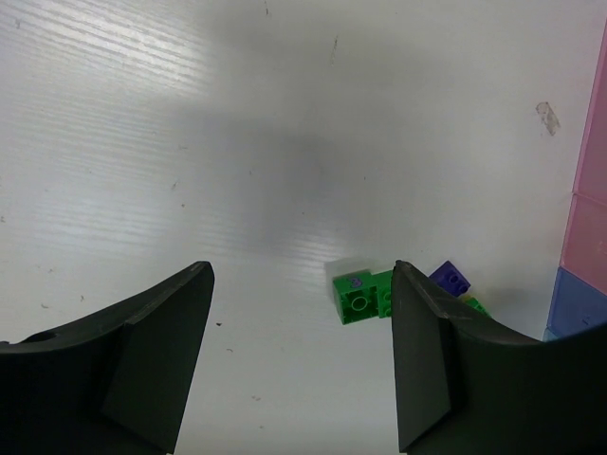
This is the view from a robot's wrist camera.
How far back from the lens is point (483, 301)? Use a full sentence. The distance between the lens and point (483, 301) is 346mm.
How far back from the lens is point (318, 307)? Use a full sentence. The distance between the lens and point (318, 307) is 311mm.
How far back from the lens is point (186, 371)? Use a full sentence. The distance between the lens and point (186, 371) is 123mm.
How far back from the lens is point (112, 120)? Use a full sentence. The distance between the lens and point (112, 120) is 224mm.
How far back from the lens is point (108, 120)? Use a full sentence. The distance between the lens and point (108, 120) is 223mm.
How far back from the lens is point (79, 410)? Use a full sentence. The distance between the lens and point (79, 410) is 68mm.
